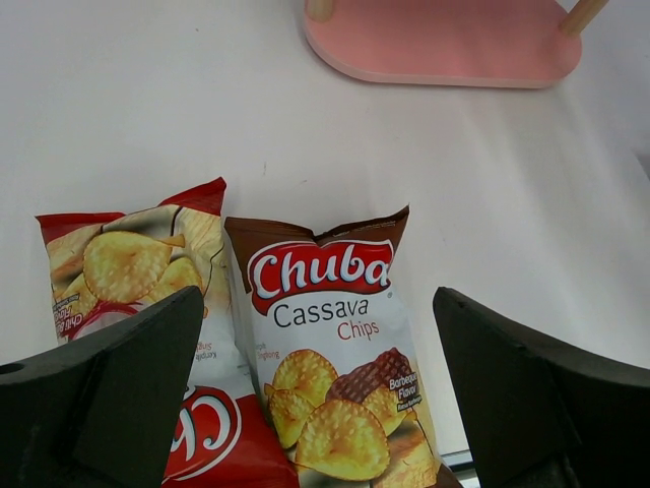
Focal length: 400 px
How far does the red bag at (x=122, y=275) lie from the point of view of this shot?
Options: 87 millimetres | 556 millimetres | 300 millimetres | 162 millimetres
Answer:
300 millimetres
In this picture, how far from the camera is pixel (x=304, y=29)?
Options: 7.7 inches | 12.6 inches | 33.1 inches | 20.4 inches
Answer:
20.4 inches
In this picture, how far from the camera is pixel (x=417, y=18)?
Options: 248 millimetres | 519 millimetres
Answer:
519 millimetres
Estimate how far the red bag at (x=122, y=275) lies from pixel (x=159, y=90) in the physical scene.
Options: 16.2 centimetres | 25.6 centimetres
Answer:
25.6 centimetres
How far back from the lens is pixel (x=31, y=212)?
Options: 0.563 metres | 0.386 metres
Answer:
0.386 metres
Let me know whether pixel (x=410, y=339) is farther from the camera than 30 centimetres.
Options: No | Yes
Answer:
Yes
